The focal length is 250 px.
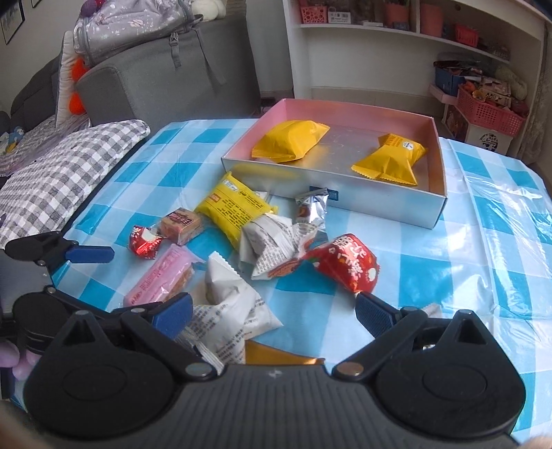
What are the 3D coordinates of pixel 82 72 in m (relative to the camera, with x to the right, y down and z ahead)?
(-0.605, -0.515, 0.515)

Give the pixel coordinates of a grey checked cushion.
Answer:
(65,172)

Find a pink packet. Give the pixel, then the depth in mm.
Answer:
[160, 278], 217 mm

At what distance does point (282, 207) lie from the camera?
286 millimetres

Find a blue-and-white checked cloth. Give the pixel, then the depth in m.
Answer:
(448, 262), 0.205 m

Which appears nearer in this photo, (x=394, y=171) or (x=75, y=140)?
(x=394, y=171)

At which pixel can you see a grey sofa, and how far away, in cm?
(165,86), 52.6 cm

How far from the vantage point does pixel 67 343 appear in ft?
0.188

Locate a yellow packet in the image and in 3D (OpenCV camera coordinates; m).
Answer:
[234,207], at (-0.039, -0.028, 0.258)

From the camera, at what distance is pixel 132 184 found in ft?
1.191

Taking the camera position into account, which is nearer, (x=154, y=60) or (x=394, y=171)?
(x=394, y=171)

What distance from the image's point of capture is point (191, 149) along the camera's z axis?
1.311 feet

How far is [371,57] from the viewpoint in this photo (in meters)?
0.930

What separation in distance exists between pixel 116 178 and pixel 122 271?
0.219m

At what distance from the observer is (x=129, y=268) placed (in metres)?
0.257

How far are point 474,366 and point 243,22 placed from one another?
123.7 centimetres

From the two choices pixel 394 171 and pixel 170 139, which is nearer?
pixel 394 171

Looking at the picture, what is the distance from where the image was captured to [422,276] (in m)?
0.202

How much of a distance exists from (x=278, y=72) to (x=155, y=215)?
1.087 meters

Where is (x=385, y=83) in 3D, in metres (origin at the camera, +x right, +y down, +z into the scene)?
(0.554, -0.748, 1.017)

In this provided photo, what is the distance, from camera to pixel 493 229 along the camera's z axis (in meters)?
0.217

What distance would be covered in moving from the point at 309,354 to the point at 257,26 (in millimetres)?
1267
